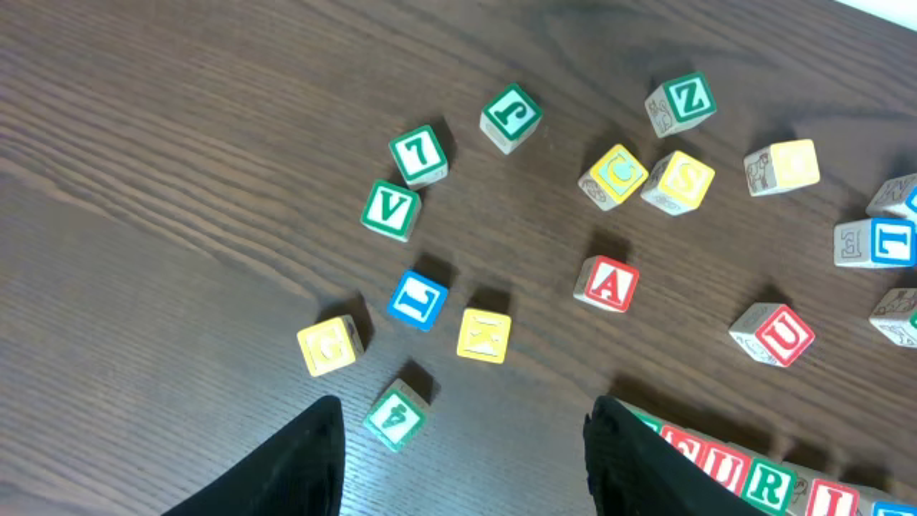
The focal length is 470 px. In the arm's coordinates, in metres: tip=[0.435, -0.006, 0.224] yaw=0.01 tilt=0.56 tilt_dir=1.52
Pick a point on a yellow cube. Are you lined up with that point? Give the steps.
Yellow cube: pixel (485, 324)
Where the gripper would land: (446, 340)
Offset right in the picture ~ 0.024 m
Offset up in the picture ~ 0.012 m
Picture right, in the arm's axes = (cos(yaw), sin(yaw)) = (cos(0.01), sin(0.01)) = (1.000, 0.010)
Picture up, in the arm's axes = (-sin(yaw), cos(yaw)) = (-0.010, 1.000)
Move = offset right * picture right + offset up * picture up = 0.024 * (1.000, 0.010) + 0.012 * (-0.010, 1.000) = (0.024, 0.012) m
Goal = tip + move = (0.435, -0.006) + (0.024, 0.012) = (0.459, 0.006) m
Distance to move = sqrt(0.024**2 + 0.012**2) = 0.027 m
Lined up (within 0.02 m)? 0.027 >= 0.02, so no
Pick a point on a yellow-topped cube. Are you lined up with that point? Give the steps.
Yellow-topped cube: pixel (616, 177)
Where the gripper would land: (446, 340)
Offset right in the picture ~ 0.109 m
Offset up in the picture ~ 0.108 m
Picture right, in the arm's axes = (cos(yaw), sin(yaw)) = (cos(0.01), sin(0.01)) = (1.000, 0.010)
Picture up, in the arm's axes = (-sin(yaw), cos(yaw)) = (-0.010, 1.000)
Move = offset right * picture right + offset up * picture up = 0.109 * (1.000, 0.010) + 0.108 * (-0.010, 1.000) = (0.108, 0.109) m
Goal = tip + move = (0.435, -0.006) + (0.108, 0.109) = (0.543, 0.103) m
Distance to move = sqrt(0.108**2 + 0.109**2) = 0.153 m
Lined up (within 0.02 m)? 0.153 >= 0.02, so no
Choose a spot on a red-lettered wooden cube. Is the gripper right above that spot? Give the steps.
Red-lettered wooden cube: pixel (606, 284)
Where the gripper would land: (446, 340)
Offset right in the picture ~ 0.101 m
Offset up in the picture ~ 0.038 m
Picture right, in the arm's axes = (cos(yaw), sin(yaw)) = (cos(0.01), sin(0.01)) = (1.000, 0.010)
Picture up, in the arm's axes = (-sin(yaw), cos(yaw)) = (-0.010, 1.000)
Move = offset right * picture right + offset up * picture up = 0.101 * (1.000, 0.010) + 0.038 * (-0.010, 1.000) = (0.101, 0.039) m
Goal = tip + move = (0.435, -0.006) + (0.101, 0.039) = (0.536, 0.033) m
Distance to move = sqrt(0.101**2 + 0.039**2) = 0.108 m
Lined up (within 0.02 m)? 0.108 >= 0.02, so no
